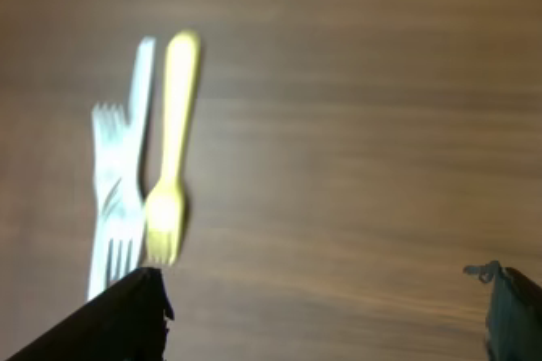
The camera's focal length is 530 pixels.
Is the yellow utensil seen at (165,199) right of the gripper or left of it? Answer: left
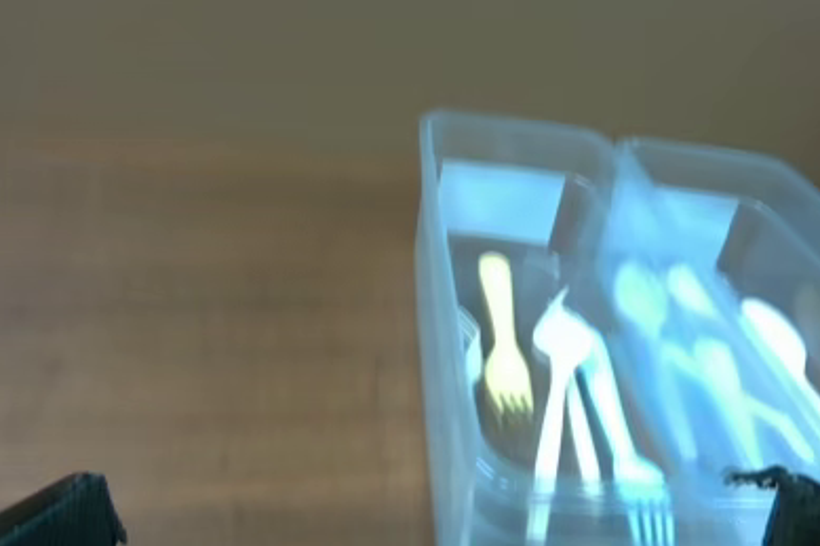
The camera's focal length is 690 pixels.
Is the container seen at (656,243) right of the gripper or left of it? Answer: right
